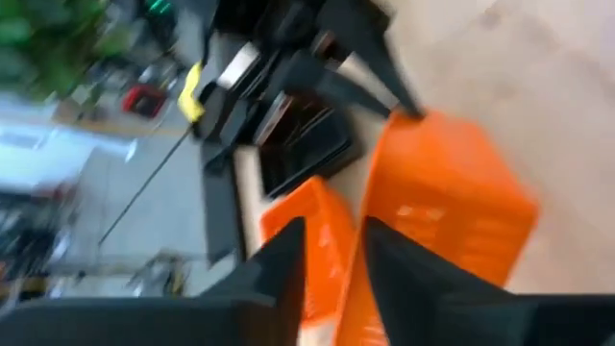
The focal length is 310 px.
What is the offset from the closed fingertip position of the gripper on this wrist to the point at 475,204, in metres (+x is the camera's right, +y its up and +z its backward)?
(0.050, 0.009, -0.003)

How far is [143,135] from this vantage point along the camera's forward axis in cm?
392.1

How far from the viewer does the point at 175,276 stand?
252.5cm

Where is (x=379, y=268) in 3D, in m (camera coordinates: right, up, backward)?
(0.019, -0.026, -0.087)

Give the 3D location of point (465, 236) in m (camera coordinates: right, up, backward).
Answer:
(0.060, -0.023, -0.119)

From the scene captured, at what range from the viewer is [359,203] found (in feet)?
1.284

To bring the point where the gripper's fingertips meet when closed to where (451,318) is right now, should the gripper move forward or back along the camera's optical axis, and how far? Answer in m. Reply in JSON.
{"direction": "back", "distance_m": 0.058}

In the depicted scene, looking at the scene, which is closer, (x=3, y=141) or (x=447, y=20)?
(x=447, y=20)

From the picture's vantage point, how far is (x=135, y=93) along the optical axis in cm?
341.4

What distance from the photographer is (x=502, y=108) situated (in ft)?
0.971

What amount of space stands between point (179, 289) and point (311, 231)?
2391 mm

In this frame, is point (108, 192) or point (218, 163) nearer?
point (218, 163)

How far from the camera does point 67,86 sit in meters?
0.349

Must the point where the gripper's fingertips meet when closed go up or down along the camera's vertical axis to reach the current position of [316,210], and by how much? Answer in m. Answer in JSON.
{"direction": "down", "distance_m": 0.027}

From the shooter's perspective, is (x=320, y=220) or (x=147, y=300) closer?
(x=147, y=300)

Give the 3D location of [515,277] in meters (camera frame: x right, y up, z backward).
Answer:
(0.174, -0.086, -0.260)

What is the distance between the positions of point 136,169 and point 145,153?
0.285 m

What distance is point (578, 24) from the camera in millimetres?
266

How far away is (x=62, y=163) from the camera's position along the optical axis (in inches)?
188.02

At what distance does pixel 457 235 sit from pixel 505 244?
0.020 m

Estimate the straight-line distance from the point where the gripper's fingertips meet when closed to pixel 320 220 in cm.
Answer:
31.7

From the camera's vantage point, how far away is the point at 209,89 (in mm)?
559

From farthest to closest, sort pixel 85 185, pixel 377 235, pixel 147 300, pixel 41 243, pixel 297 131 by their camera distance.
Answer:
pixel 85 185, pixel 41 243, pixel 297 131, pixel 377 235, pixel 147 300

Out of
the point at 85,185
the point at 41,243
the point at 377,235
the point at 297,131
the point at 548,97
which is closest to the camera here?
the point at 377,235

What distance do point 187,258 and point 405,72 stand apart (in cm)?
244.7

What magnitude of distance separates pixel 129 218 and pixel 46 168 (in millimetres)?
2277

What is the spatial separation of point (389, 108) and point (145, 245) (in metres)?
3.496
